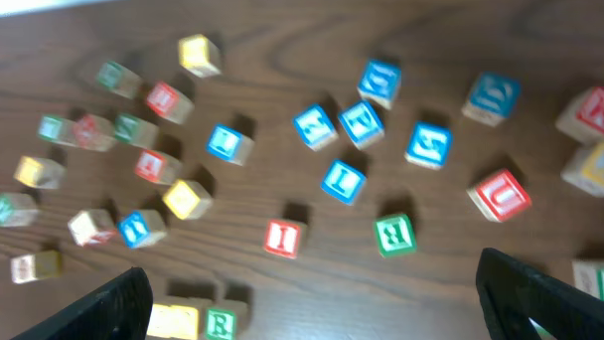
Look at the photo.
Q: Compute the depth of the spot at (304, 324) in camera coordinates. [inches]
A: I'd estimate 12.4 in.
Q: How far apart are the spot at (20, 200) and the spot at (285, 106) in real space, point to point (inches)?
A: Straight line: 14.3 in.
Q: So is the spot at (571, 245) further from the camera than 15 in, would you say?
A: No.
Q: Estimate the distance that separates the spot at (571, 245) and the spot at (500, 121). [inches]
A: About 4.6 in, straight-line.
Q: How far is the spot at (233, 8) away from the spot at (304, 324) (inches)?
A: Straight line: 14.0 in.
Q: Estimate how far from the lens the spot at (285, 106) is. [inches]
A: Estimated at 13.6 in.
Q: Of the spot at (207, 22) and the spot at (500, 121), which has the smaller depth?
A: That would be the spot at (500, 121).
